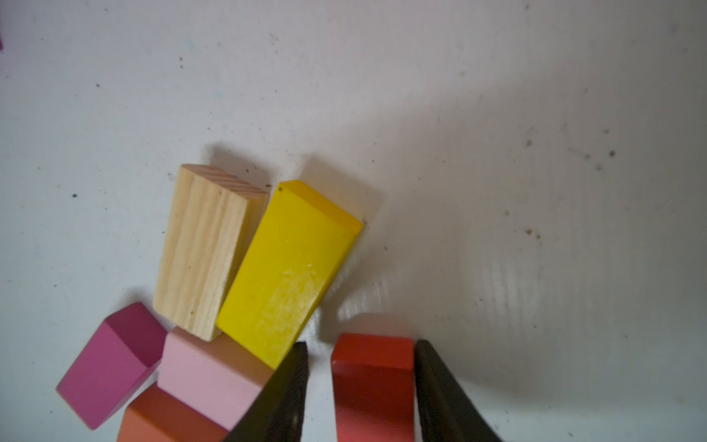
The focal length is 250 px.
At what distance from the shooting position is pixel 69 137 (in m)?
0.110

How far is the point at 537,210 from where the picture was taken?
3.26 inches

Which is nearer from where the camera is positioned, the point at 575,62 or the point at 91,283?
the point at 575,62

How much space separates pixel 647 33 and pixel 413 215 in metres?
0.081

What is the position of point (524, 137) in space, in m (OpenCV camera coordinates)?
(0.054, -0.024, 0.080)

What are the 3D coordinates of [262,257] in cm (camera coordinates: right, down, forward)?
(-3.4, 1.3, 9.0)

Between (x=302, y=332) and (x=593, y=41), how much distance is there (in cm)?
13.8

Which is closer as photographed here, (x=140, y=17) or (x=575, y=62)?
(x=575, y=62)

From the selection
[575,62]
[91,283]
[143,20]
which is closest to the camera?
[575,62]

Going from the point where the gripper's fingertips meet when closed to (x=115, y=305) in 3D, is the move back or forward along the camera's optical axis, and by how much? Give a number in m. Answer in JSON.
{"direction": "forward", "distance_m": 0.027}

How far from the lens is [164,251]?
9.5cm

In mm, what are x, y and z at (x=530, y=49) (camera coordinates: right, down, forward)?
(53, -48, 76)

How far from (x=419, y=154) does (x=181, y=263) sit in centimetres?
9.8

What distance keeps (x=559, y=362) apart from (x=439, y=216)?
67 millimetres

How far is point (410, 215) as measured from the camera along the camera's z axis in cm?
9.1

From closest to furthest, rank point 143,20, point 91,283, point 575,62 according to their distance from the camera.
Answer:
point 575,62, point 143,20, point 91,283

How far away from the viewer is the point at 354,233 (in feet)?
0.271

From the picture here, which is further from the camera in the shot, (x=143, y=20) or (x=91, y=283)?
(x=91, y=283)

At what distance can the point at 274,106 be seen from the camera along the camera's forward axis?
9.2cm

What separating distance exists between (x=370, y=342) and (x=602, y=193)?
0.092m

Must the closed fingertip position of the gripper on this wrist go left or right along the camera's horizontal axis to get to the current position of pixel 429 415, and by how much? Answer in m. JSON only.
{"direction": "right", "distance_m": 0.024}

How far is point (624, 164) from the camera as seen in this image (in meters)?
0.076

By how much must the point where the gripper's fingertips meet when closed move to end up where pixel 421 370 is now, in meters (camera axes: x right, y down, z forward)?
(0.022, -0.001, -0.009)

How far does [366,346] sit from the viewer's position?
9.6cm

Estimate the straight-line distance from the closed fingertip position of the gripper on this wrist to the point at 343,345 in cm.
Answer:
0.7

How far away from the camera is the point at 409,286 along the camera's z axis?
0.314ft

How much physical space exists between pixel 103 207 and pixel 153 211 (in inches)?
1.06
